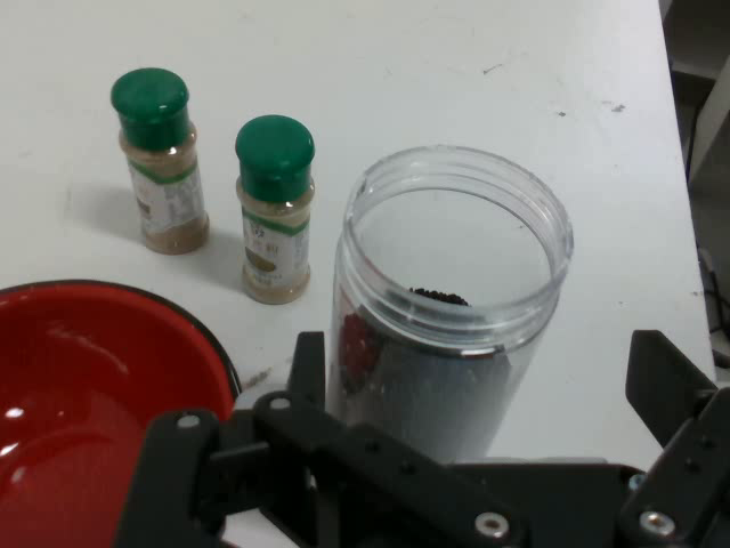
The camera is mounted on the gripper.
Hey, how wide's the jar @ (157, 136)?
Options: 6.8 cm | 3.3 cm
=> 3.3 cm
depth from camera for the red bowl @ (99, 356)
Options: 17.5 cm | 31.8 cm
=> 31.8 cm
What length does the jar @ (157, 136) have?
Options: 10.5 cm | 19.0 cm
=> 10.5 cm
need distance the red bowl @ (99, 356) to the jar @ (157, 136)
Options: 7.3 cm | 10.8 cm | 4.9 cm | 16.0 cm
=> 10.8 cm
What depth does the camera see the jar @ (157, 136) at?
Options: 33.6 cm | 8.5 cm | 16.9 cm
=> 33.6 cm
